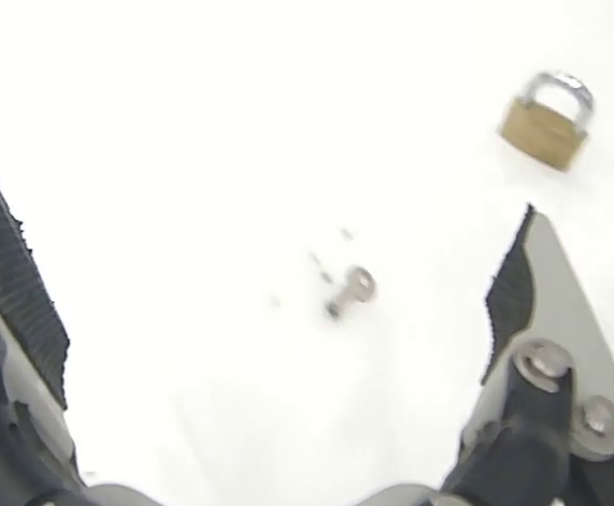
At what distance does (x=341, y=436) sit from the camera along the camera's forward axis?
25.9 cm

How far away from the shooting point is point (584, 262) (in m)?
0.28

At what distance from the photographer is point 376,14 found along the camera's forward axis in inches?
14.28

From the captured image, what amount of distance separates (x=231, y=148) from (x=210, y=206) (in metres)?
0.04

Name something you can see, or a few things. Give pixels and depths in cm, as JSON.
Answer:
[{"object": "key", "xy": [352, 290], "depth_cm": 28.5}, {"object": "lock", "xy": [548, 124], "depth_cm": 28.6}]

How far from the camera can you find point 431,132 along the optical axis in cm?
32.1

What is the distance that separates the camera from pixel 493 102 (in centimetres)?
32.6

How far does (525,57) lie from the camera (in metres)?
0.34

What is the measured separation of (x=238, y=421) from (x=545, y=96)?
268 millimetres

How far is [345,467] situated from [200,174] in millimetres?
187

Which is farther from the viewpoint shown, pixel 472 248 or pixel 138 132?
pixel 138 132

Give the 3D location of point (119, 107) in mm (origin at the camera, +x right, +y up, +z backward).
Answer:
(-134, 103, -352)

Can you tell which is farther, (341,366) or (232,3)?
(232,3)

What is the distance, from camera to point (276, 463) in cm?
25.7

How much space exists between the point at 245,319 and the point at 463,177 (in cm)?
15.2

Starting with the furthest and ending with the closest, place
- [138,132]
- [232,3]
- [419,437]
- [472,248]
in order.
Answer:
1. [232,3]
2. [138,132]
3. [472,248]
4. [419,437]

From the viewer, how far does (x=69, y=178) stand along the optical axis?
0.33 metres

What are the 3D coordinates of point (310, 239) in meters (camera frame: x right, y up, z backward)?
(0.002, 0.008, -0.299)
